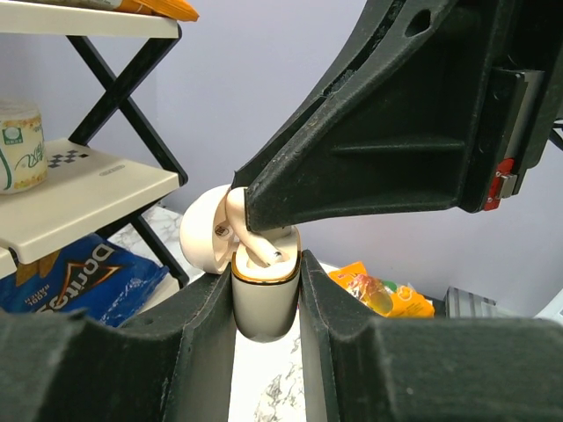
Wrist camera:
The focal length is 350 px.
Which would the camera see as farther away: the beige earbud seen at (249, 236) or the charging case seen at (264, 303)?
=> The beige earbud.
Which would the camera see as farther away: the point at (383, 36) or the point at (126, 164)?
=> The point at (126, 164).
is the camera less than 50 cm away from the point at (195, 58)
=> No.
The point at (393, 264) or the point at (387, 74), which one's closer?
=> The point at (387, 74).
